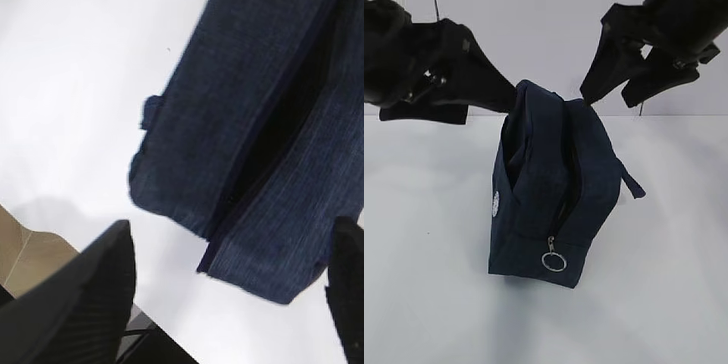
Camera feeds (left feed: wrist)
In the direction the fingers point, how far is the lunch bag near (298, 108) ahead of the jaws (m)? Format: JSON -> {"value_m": 0.09}
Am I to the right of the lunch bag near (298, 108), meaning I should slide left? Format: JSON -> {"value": false}
